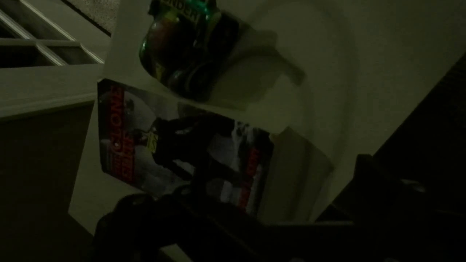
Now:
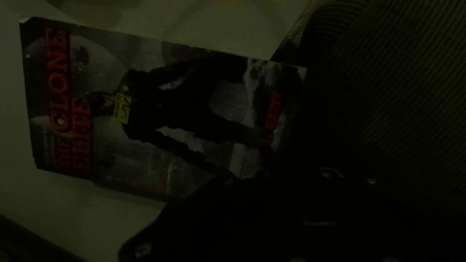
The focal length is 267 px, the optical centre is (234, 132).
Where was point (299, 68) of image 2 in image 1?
moved
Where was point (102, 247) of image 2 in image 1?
out of view
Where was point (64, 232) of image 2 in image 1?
out of view
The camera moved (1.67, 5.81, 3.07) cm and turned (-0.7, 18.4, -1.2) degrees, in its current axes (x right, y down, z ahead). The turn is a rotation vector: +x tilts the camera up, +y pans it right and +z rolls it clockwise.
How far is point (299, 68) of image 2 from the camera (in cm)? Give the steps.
Same point in image 1: it moved, so can't triangulate
Depth ≈ 15.7 cm
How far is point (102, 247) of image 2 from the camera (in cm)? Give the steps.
Same point in image 1: out of view, so can't triangulate
Depth ≈ 24.4 cm
